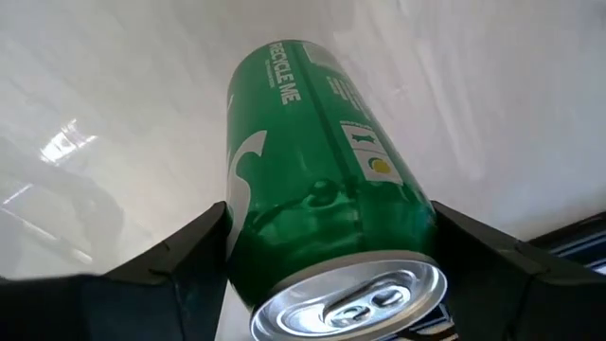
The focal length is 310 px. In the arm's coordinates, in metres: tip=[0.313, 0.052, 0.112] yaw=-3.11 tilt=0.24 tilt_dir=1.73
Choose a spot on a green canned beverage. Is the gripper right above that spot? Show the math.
Green canned beverage: pixel (337, 278)
Going straight down, the gripper lands at: (331, 220)
Offset right in the image ≈ -0.003 m
Offset up in the image ≈ 0.015 m, ignoring height (the point only appears below the landing spot because of the viewpoint)
Image right, in the arm's axes = (cos(yaw), sin(yaw)) = (cos(-3.11), sin(-3.11)) = (-1.000, -0.032)
Image up, in the arm's axes = (-sin(yaw), cos(yaw)) = (0.032, -1.000)
Move = offset right × image right + offset up × image up = -0.003 × (-1.000, -0.032) + 0.015 × (0.032, -1.000) = (0.003, -0.015) m
Target = tip + move = (0.313, 0.052) + (0.003, -0.015) = (0.316, 0.037) m
Length of the move = √(0.003² + (-0.015)²) = 0.015 m
Lined up (within 0.02 m)? 0.015 < 0.02, so yes
